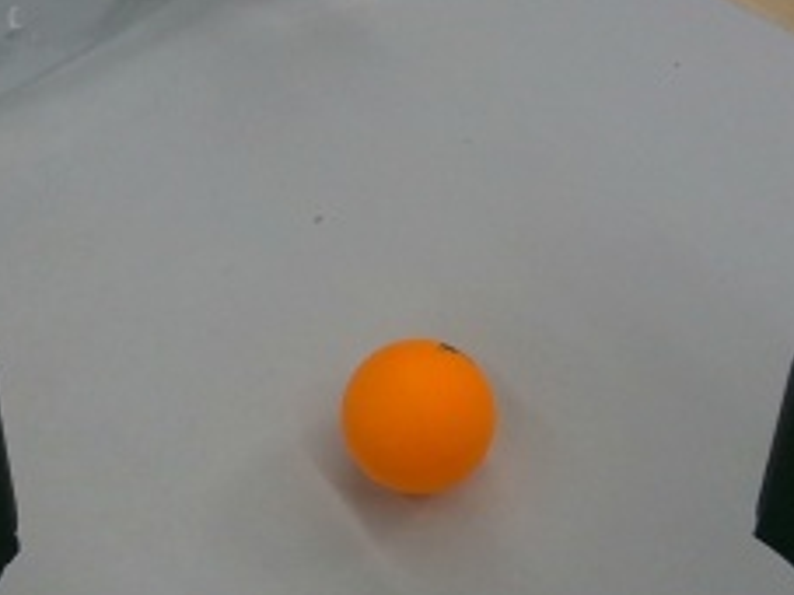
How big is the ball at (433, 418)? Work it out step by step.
Real span ≈ 4.0 cm
Edges: (341, 418), (498, 418)
Span in pixels = 498 − 341 = 157 px
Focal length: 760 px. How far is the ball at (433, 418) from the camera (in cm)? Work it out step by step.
Distance = focal length × real span ÷ span in pixels = 760 × 4.0 ÷ 157 = 19.4 cm
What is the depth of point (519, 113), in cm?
29.2
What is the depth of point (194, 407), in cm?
22.9
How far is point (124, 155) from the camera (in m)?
0.29
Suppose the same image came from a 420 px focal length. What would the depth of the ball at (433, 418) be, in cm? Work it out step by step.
Distance = focal length × real span ÷ span in pixels = 420 × 4.0 ÷ 157 = 10.7 cm
